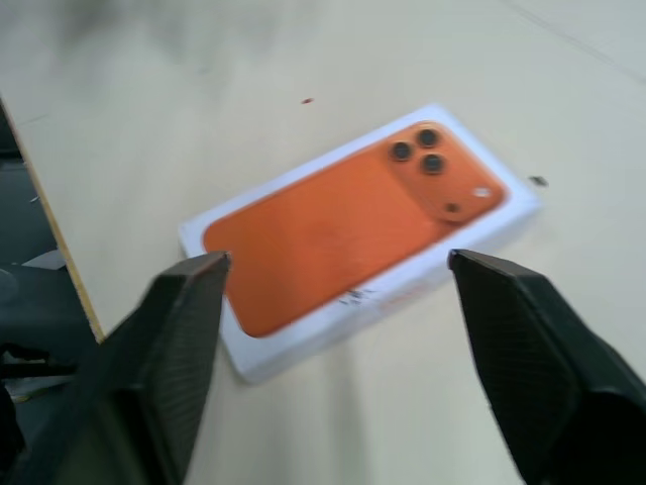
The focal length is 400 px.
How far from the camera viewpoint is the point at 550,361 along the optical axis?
6.1cm

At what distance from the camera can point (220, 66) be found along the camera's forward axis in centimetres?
36.0

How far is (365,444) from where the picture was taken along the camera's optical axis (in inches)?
7.37

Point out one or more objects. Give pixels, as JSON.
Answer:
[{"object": "lid", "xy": [343, 217]}]

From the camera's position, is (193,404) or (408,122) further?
(408,122)

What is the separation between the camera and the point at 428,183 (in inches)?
9.22

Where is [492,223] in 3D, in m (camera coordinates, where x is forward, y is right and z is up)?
(0.220, 0.097, 0.010)

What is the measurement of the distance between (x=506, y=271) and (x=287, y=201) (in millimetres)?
170

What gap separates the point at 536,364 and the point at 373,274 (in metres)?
0.144

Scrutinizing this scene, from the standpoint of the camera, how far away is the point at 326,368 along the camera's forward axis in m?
0.211

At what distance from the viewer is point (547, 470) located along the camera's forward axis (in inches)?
2.51

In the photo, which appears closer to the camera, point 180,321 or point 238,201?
point 180,321

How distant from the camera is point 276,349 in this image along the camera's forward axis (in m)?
0.196

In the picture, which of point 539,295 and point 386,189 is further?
point 386,189

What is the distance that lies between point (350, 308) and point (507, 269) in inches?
5.03

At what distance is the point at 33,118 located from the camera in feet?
1.162

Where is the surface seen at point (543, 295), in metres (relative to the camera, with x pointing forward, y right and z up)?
(0.070, 0.040, -0.009)

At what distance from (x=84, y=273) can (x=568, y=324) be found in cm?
27.6
